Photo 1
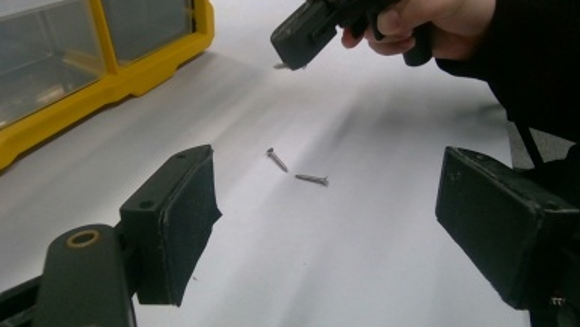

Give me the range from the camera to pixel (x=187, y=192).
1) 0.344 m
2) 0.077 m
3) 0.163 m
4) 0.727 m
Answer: 2) 0.077 m
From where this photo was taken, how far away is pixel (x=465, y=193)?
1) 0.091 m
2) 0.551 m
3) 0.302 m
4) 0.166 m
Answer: 1) 0.091 m
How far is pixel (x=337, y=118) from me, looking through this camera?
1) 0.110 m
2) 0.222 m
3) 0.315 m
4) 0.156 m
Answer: 3) 0.315 m
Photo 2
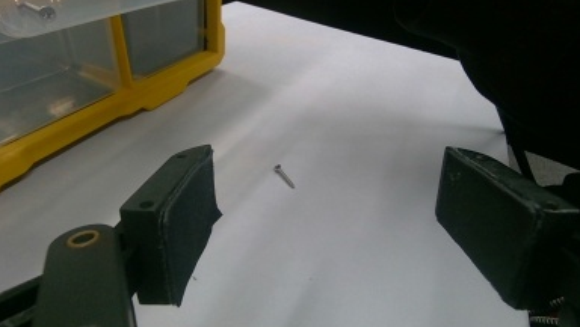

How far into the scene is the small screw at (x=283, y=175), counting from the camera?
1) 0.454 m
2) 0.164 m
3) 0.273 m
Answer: 3) 0.273 m
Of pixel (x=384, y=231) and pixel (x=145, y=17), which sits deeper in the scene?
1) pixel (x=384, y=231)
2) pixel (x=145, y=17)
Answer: 2) pixel (x=145, y=17)
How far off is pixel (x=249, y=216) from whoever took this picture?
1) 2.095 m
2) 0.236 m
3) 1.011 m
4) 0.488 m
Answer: 2) 0.236 m
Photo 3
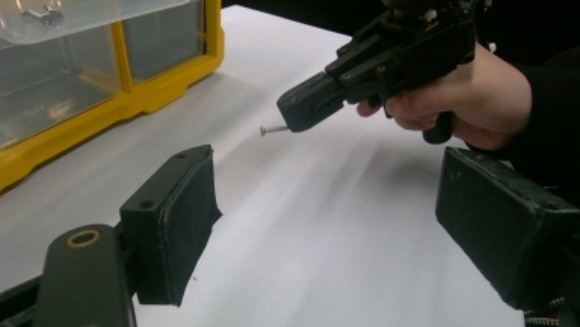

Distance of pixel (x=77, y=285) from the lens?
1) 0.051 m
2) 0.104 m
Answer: 1) 0.051 m
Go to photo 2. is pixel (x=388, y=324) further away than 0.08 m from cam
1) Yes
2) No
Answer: 1) Yes
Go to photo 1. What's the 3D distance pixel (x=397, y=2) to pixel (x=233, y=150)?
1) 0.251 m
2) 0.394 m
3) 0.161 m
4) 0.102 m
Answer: 3) 0.161 m
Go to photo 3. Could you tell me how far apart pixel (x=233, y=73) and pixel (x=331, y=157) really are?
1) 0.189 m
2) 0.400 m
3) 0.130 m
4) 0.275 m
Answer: 1) 0.189 m
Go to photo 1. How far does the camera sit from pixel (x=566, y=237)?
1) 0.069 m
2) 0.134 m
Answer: 1) 0.069 m
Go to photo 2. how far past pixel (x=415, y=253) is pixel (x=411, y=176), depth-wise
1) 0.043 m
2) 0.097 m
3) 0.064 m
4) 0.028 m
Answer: 3) 0.064 m
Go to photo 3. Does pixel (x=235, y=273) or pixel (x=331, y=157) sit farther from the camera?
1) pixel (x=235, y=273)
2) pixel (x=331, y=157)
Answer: 2) pixel (x=331, y=157)
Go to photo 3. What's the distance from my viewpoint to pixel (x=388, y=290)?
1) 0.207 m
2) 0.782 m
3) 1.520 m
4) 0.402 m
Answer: 1) 0.207 m
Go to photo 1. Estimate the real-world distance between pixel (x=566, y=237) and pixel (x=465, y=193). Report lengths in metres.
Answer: 0.025 m
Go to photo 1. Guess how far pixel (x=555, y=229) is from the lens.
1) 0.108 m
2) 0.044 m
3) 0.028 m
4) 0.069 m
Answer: 4) 0.069 m
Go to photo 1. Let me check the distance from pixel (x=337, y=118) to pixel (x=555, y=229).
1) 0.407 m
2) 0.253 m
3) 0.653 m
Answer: 2) 0.253 m
